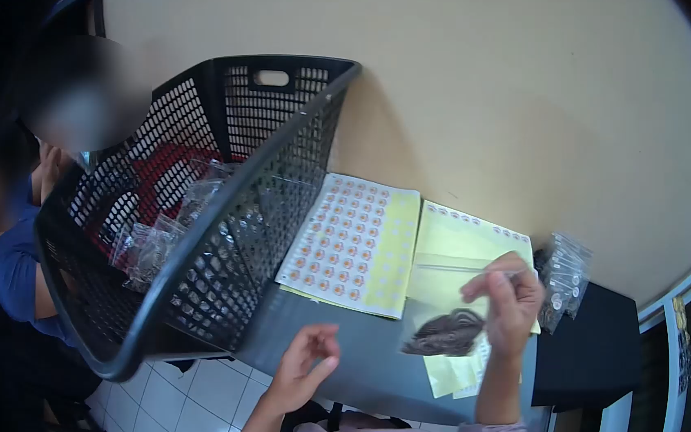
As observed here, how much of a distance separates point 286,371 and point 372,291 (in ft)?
0.844

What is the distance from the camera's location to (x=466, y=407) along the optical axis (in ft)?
1.027

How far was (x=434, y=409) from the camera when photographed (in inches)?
12.84

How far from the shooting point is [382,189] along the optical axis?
2.087 feet

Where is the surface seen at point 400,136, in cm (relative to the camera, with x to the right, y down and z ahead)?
(11.5, -17.1, 51.2)

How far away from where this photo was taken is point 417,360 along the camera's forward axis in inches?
15.29

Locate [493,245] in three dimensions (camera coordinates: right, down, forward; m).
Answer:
(0.365, 0.069, 0.543)

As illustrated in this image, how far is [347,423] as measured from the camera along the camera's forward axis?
1.136ft

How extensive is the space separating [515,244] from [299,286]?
0.543 meters

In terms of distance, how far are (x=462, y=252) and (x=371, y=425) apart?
417 millimetres

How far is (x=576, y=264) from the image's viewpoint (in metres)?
0.470

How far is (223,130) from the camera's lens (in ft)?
1.987

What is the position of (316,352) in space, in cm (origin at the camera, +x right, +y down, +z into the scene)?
(-3.9, 17.0, 28.2)

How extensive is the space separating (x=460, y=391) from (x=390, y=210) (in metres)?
0.423

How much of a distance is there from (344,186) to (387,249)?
7.99 inches

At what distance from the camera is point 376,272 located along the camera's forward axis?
48.6 cm

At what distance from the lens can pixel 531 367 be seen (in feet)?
1.155
